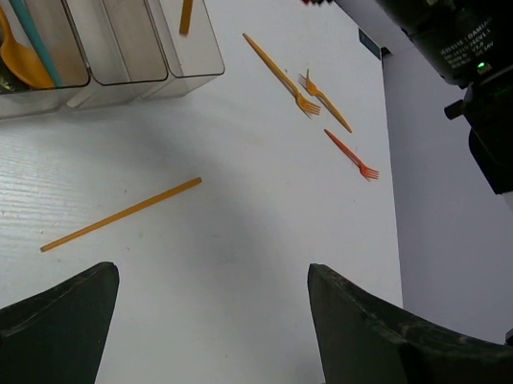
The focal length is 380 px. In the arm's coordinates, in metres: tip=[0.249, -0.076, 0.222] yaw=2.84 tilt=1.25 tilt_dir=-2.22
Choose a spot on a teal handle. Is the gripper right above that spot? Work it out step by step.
Teal handle: pixel (28, 24)
Spot straight below the gripper: (28, 290)
Error right in the image: about -0.036 m
Error up in the image: about 0.194 m
Image right, in the arm's axes = (cos(yaw), sin(yaw)) = (cos(2.84), sin(2.84)) = (-0.955, 0.297)
Image up, in the arm's axes = (-sin(yaw), cos(yaw)) = (-0.297, -0.955)
Move = error right * image right + error up * image up = -0.036 * (-0.955, 0.297) + 0.194 * (-0.297, -0.955) = (-0.023, -0.196) m
Goal = tip + move = (0.249, -0.076) + (-0.023, -0.196) = (0.226, -0.272) m
Length of the move = sqrt((-0.023)^2 + (-0.196)^2) = 0.197 m
Lined up (within 0.02 m)? 0.197 >= 0.02, so no
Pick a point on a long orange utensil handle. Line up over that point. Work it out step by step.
Long orange utensil handle: pixel (195, 182)
Spot straight below the gripper: (28, 290)
Error right in the image: about 0.161 m
Error up in the image: about 0.128 m
Image right, in the arm's axes = (cos(yaw), sin(yaw)) = (cos(2.84), sin(2.84)) = (-0.955, 0.297)
Image up, in the arm's axes = (-sin(yaw), cos(yaw)) = (-0.297, -0.955)
Move = error right * image right + error up * image up = 0.161 * (-0.955, 0.297) + 0.128 * (-0.297, -0.955) = (-0.192, -0.074) m
Goal = tip + move = (0.249, -0.076) + (-0.192, -0.074) = (0.057, -0.150) m
Length of the move = sqrt((-0.192)^2 + (-0.074)^2) = 0.206 m
Lined up before moving (within 0.02 m)? 0.206 >= 0.02, so no
